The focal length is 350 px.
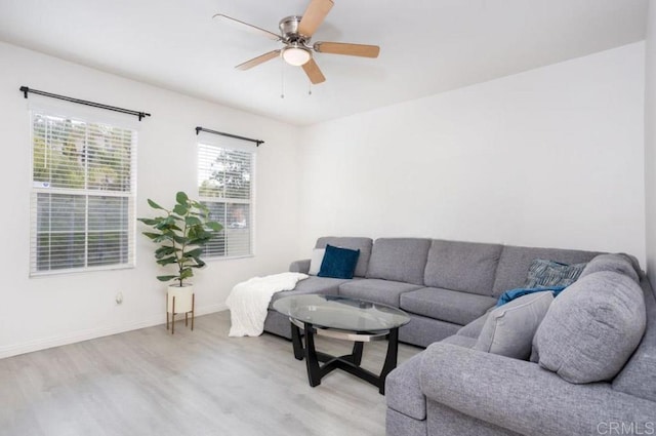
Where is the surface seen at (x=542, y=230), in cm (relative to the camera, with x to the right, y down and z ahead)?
(207, 12, 334)

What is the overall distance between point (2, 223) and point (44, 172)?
0.54 metres

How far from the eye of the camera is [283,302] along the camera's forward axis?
2.96 meters

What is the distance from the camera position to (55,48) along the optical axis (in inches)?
119

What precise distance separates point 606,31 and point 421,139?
75.0 inches

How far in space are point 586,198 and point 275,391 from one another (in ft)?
10.1

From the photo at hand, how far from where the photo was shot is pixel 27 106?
9.98ft

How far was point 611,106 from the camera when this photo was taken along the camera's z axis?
2979 mm

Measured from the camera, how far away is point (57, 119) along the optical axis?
127 inches

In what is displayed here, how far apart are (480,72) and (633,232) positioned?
196cm

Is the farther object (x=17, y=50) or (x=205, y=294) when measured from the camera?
(x=205, y=294)

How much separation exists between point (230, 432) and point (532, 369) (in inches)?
63.0

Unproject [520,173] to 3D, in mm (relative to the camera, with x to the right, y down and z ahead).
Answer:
(1930, -443, 3475)

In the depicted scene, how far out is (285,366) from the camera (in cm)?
278

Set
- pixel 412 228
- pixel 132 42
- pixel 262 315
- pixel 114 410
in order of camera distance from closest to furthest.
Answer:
1. pixel 114 410
2. pixel 132 42
3. pixel 262 315
4. pixel 412 228

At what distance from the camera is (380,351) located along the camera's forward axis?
10.2 ft

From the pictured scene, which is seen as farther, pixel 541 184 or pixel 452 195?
pixel 452 195

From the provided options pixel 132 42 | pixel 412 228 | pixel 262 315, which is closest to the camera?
pixel 132 42

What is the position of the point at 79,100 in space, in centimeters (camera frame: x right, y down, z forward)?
(-239, -114, 333)

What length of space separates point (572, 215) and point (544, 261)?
1.98ft

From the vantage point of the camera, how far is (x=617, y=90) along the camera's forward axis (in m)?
2.95

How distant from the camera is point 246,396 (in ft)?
7.57

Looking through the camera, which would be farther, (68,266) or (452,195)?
(452,195)
